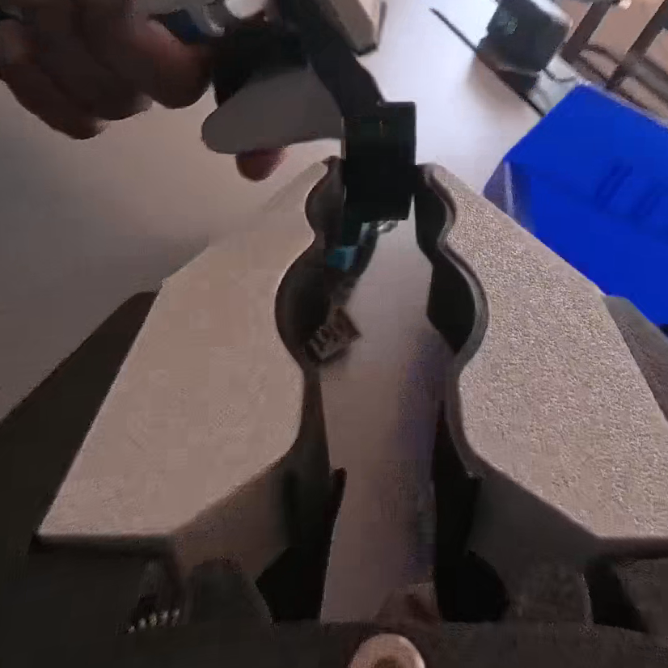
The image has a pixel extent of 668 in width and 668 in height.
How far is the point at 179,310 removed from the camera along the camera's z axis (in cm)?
9.4

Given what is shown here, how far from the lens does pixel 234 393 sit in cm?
8.2

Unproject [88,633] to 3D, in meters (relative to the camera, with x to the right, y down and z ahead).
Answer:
(-0.021, 0.025, 0.063)

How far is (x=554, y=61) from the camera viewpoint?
0.69m

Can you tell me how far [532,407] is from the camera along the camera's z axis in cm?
7.9

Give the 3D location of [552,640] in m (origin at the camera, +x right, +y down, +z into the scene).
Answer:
(0.018, 0.024, 0.057)

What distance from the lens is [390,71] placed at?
1.597 ft

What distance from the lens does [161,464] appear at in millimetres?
75

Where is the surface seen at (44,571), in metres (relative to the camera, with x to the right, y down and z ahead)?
(-0.027, 0.021, 0.068)

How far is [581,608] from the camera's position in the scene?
0.06m

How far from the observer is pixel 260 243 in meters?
0.10

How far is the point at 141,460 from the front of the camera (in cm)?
7.6
